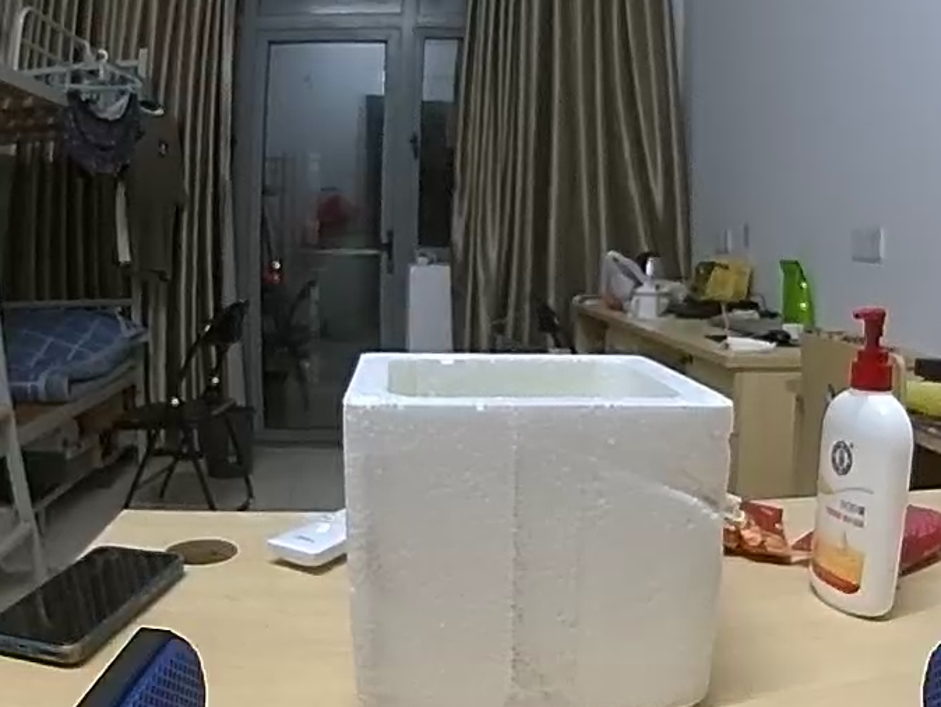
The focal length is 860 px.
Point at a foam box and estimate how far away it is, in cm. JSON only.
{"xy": [536, 537], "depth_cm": 38.5}
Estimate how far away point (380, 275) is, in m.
3.968
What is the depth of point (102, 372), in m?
3.057
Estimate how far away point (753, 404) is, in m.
1.930
